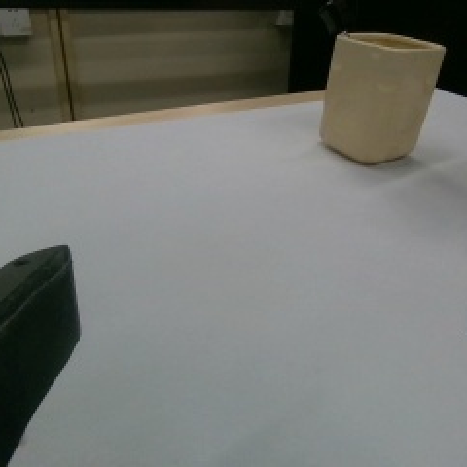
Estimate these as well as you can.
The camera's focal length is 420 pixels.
Side to side, the width of the cup is about 9.5 cm.
Relative to the camera, the cup sits at a depth of 36.3 cm.
